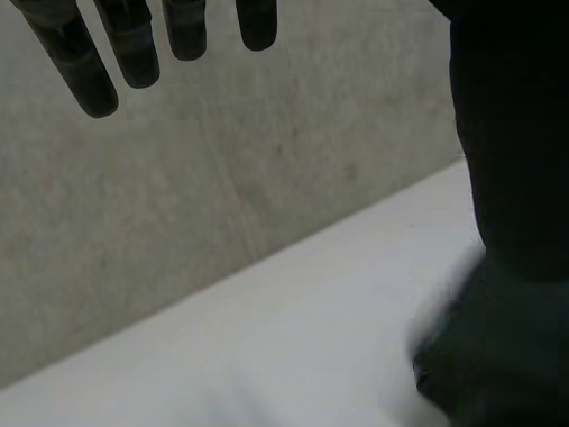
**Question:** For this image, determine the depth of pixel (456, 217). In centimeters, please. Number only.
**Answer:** 63.9

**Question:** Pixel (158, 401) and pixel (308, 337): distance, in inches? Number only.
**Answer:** 6.6

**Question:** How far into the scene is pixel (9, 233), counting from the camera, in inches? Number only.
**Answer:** 21.6

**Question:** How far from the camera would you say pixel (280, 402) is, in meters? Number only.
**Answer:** 0.400

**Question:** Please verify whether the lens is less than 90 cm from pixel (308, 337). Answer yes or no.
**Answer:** yes

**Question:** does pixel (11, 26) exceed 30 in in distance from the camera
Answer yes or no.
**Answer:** no

